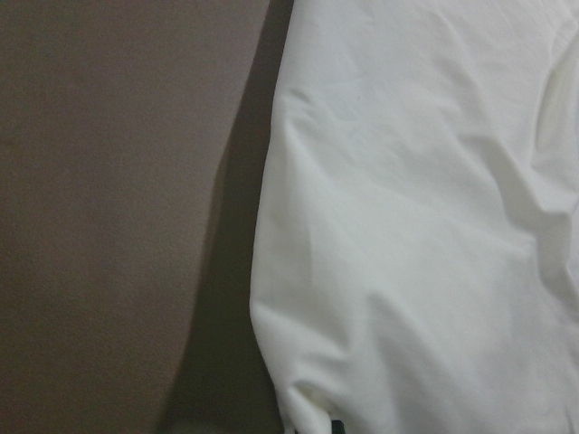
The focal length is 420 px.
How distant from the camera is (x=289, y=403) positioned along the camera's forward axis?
155 millimetres

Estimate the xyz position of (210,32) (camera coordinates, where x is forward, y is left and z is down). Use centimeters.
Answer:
(18.9, 3.6, -8.4)

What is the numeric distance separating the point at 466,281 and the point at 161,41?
193 mm

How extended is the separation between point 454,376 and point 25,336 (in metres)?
0.176

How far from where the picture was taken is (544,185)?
276mm

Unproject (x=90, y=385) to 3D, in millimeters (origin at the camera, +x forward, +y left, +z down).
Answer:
(143, 68, 57)

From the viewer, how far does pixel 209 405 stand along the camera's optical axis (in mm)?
161

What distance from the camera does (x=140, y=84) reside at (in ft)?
0.556

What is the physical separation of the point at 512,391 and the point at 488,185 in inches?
4.69

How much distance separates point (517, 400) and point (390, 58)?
8.02 inches

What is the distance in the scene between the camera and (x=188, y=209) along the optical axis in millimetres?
170

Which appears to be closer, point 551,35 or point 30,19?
point 30,19

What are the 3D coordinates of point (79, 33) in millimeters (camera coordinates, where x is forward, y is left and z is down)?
(161, 81, -71)

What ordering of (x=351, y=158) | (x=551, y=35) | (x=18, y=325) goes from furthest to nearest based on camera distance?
(x=551, y=35)
(x=351, y=158)
(x=18, y=325)

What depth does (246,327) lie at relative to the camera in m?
0.173

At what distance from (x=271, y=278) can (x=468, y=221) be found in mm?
136

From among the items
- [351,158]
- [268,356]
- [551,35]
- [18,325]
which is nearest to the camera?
[18,325]

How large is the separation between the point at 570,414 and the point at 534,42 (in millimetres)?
269

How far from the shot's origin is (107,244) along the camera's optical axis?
153 millimetres

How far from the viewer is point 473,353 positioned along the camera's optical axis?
21.9cm

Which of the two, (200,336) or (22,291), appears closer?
(22,291)

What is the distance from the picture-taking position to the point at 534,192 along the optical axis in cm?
26.6

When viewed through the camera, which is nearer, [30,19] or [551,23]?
[30,19]
